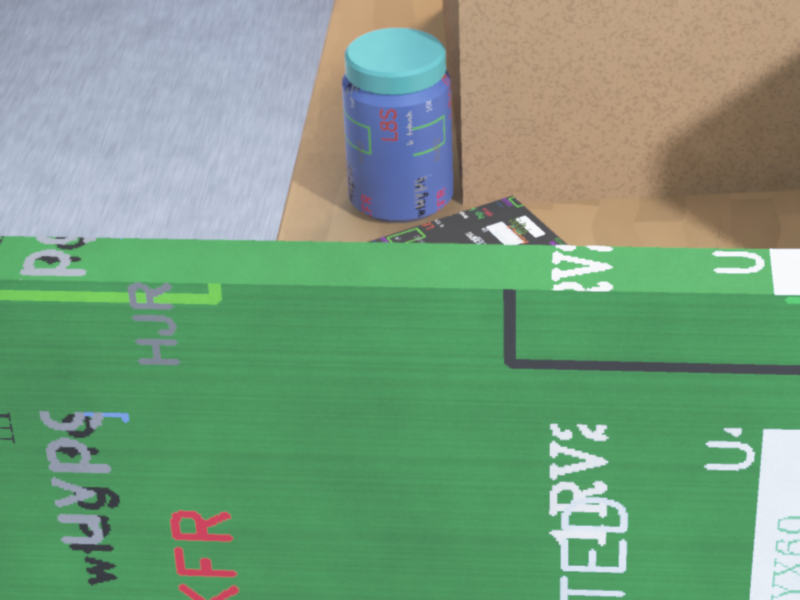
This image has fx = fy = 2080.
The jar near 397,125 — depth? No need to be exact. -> 1191 mm.
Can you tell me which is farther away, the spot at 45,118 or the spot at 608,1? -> The spot at 45,118.
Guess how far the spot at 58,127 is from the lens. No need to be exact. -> 2692 mm.
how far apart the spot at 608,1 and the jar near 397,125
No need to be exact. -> 139 mm.
